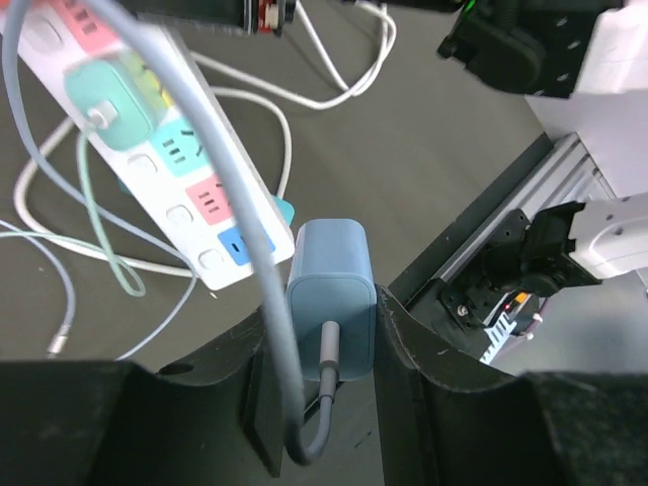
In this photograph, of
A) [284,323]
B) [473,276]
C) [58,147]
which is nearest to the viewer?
[284,323]

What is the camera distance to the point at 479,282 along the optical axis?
50.5 cm

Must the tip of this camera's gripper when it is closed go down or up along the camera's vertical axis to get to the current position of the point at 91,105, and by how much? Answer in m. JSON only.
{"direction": "up", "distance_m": 0.089}

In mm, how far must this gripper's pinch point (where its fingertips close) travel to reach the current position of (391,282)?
333

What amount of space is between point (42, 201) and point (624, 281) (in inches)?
32.16

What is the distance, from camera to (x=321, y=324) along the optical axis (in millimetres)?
125

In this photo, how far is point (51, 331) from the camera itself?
12.78 inches

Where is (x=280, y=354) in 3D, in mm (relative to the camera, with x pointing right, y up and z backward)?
(-13, -30, -106)

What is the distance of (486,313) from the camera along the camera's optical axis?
505 mm

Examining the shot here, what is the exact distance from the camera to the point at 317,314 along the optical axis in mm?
124

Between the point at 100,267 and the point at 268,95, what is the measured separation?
0.804 ft

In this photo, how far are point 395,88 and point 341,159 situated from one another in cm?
13.5

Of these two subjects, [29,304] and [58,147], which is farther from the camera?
[58,147]

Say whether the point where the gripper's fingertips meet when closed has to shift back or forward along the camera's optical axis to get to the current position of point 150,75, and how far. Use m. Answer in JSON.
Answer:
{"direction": "forward", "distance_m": 0.069}

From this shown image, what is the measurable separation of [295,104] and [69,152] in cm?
23.0

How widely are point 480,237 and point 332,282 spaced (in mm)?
457

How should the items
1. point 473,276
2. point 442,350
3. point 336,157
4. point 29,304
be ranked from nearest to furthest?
point 442,350 < point 29,304 < point 336,157 < point 473,276

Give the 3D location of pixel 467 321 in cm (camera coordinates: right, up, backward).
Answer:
(17.3, -9.8, -49.5)

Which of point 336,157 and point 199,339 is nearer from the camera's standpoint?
point 199,339

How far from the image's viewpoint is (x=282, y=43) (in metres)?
0.453

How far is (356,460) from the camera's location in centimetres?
41.2

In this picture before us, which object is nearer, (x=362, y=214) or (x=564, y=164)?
(x=362, y=214)

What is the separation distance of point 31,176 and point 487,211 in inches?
20.74

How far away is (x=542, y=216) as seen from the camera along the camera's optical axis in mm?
439

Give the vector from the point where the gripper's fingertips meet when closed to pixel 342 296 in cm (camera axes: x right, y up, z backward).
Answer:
(0.3, 0.3, 2.7)

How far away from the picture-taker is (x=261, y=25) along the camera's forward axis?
0.682 ft

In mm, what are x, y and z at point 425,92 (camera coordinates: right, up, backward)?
(131, 205, -535)
